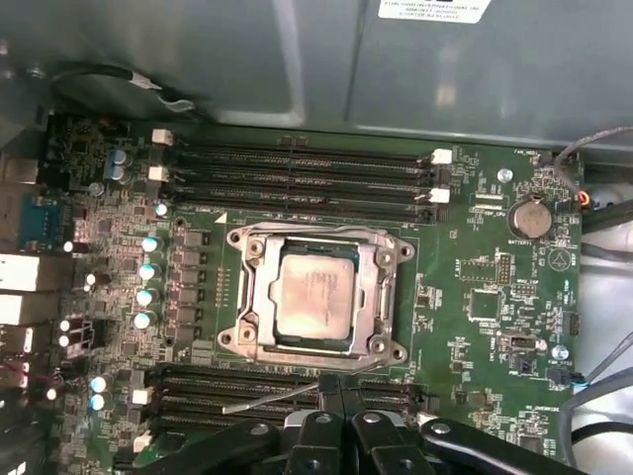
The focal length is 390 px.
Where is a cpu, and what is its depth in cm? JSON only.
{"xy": [314, 293], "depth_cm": 20.7}
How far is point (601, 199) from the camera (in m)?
0.228
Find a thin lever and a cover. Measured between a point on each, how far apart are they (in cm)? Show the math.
Thin lever: pixel (273, 398), depth ≈ 20.9 cm
Cover: pixel (367, 287), depth ≈ 20.8 cm
Offset across the image ≈ 7.8 cm
Depth offset = 20.9 − 20.8 = 0.1 cm
Total distance = √(offset across the image² + depth offset²) = √(7.8² + 0.1²) = 7.8 cm
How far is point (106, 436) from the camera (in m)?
0.213
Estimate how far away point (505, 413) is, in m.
0.210
